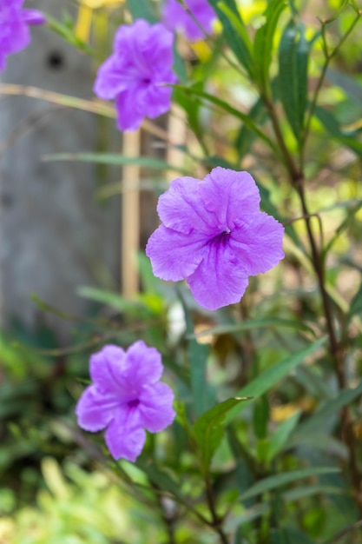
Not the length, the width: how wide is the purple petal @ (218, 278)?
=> It's about 1.8 cm across.
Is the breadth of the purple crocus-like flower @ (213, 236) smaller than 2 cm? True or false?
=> false
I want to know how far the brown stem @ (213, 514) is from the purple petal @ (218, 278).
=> Around 12.5 cm.
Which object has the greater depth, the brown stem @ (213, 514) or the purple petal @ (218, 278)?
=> I think the brown stem.
